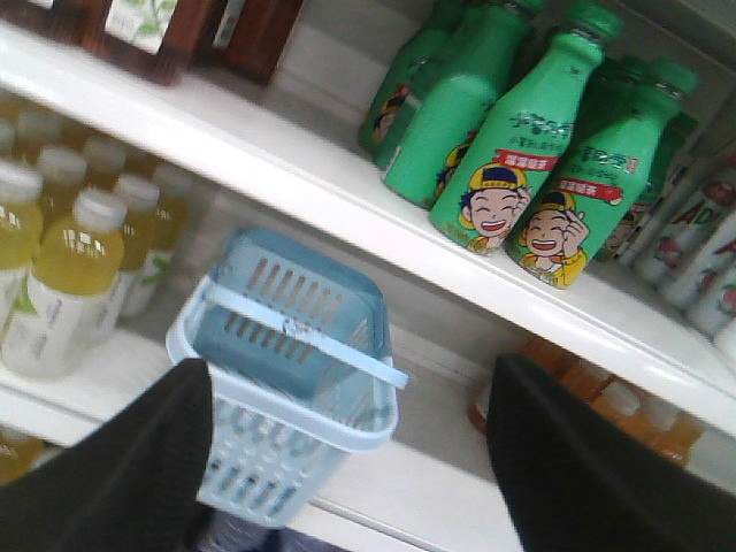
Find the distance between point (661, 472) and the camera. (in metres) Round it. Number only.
0.08

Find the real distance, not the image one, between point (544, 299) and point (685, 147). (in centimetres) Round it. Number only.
49

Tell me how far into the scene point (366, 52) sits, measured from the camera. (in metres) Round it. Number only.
0.72

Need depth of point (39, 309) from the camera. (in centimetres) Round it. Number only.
48

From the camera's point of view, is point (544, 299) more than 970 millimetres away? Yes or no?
no

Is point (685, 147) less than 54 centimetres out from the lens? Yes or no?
no

